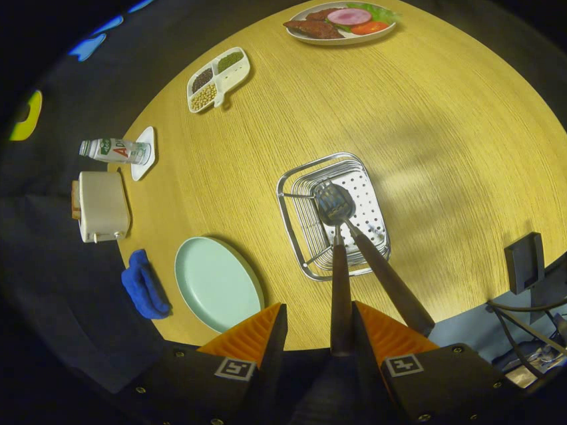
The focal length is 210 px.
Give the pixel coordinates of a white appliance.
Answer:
(102, 206)

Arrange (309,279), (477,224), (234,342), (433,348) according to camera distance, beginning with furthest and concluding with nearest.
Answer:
(309,279), (477,224), (234,342), (433,348)

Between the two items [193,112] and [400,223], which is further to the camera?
[193,112]

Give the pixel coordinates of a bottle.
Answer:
(116, 149)

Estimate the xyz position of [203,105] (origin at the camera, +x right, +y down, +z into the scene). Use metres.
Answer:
(-0.171, -0.245, 0.360)

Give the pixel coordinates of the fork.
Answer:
[324,189]

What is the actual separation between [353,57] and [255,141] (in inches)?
9.03

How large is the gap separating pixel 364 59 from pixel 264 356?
16.16 inches

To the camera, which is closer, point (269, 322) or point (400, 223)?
point (269, 322)

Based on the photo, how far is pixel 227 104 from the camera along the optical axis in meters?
0.35

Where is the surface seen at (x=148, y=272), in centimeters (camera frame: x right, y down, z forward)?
(-35.0, 16.7, 44.2)

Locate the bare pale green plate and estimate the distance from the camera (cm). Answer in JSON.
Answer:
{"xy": [215, 283], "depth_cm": 35.2}

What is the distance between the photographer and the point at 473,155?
0.18 m

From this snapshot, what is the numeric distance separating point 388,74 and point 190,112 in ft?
1.32

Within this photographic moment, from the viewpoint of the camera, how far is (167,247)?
42.7 cm

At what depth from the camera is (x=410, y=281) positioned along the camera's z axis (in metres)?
0.22

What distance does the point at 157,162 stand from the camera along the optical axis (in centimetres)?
44.9

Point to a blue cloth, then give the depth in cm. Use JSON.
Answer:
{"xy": [144, 284], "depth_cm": 41.2}

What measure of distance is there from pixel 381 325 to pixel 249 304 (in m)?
0.27

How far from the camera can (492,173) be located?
164mm

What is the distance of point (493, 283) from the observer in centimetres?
15.9

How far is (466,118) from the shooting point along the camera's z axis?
0.576ft

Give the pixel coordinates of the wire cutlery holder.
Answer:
(304, 229)
